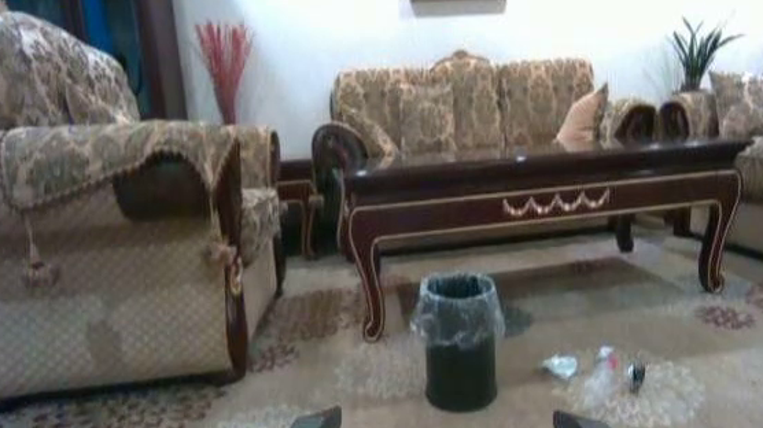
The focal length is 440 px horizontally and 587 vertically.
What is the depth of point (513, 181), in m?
1.725
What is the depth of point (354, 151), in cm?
270.5
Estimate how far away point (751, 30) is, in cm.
385.1
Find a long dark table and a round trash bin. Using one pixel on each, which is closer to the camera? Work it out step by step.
Long dark table: pixel (544, 187), depth ≈ 174.6 cm
Round trash bin: pixel (460, 340), depth ≈ 122.7 cm
Compare the depths: 122.7 < 174.6
Closer: round trash bin
